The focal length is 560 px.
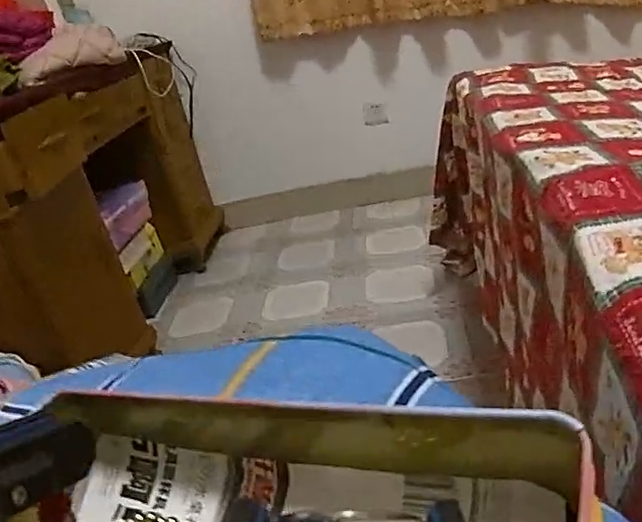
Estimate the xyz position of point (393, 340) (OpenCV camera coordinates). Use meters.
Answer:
(0.172, 0.188, 1.314)

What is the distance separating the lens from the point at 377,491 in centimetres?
16.5

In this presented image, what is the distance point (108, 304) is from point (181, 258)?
67.8 cm

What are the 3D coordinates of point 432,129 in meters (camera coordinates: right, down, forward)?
(0.400, -0.497, 1.992)

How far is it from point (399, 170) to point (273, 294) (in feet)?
2.435

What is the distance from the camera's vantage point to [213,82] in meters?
1.961

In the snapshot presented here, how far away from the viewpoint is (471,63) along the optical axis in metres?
1.864

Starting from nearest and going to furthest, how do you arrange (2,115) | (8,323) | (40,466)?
(40,466) → (2,115) → (8,323)

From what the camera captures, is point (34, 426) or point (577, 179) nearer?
point (34, 426)

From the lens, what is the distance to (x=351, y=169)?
82.39 inches

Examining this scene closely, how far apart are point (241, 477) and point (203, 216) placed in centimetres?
187.0

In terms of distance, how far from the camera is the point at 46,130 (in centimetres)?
103.0

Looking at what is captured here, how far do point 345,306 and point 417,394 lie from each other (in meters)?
1.271

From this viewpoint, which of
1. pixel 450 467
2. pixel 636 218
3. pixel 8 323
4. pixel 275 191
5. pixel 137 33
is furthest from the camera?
pixel 275 191

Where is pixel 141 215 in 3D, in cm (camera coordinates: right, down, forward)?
(-52.0, -14.7, 156.3)

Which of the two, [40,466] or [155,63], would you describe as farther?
[155,63]

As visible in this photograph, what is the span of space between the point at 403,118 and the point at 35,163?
1349 millimetres

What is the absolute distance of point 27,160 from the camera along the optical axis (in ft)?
3.136

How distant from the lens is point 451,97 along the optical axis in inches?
44.50

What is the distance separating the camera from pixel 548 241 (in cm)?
44.6

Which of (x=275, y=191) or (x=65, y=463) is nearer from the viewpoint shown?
(x=65, y=463)

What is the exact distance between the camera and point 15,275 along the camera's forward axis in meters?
0.993

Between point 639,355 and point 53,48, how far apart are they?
1.489m
